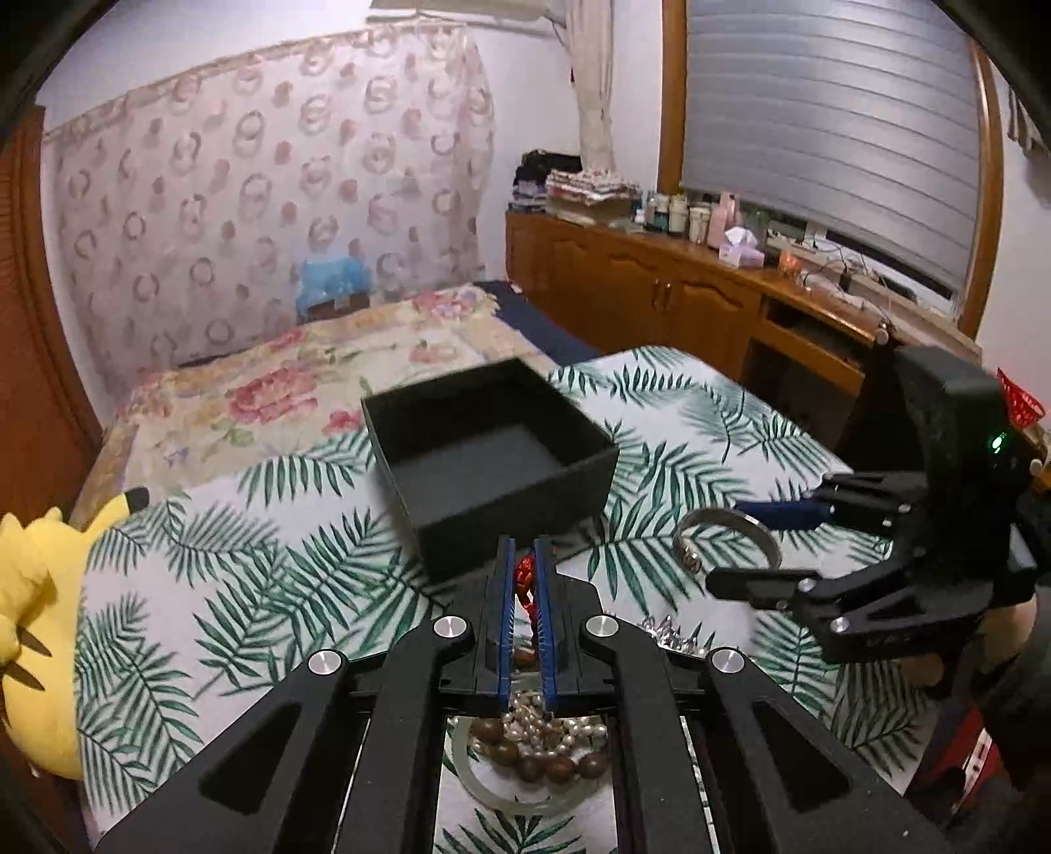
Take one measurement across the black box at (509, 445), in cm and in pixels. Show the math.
Actual span ≈ 14.2 cm
Edges: (395, 494), (583, 414)
Apparent span = √((583 - 395)² + (494 - 414)²) = 204 px
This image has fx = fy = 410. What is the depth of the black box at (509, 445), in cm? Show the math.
Depth = focal length × actual span / apparent span = 410 × 14.2 / 204 = 28.5 cm
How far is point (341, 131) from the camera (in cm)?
129.0
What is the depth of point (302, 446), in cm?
73.6
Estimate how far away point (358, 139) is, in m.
1.357
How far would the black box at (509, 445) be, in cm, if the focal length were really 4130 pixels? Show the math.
Depth = focal length × actual span / apparent span = 4130 × 14.2 / 204 = 287.5 cm
